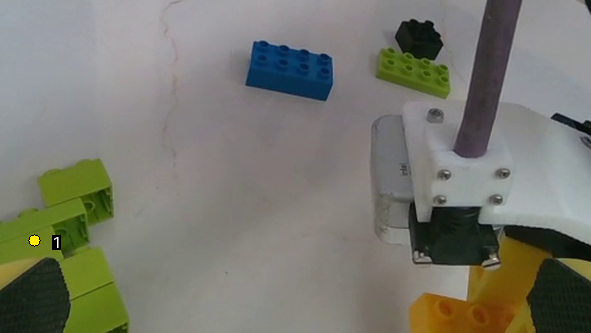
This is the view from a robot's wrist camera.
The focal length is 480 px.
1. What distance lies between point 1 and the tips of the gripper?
about 17.3 centimetres
